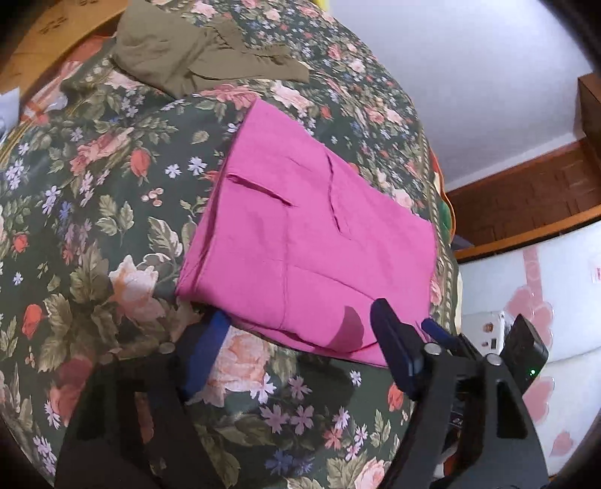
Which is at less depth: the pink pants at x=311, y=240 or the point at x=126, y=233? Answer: the point at x=126, y=233
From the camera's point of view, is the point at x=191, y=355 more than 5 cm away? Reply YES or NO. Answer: YES
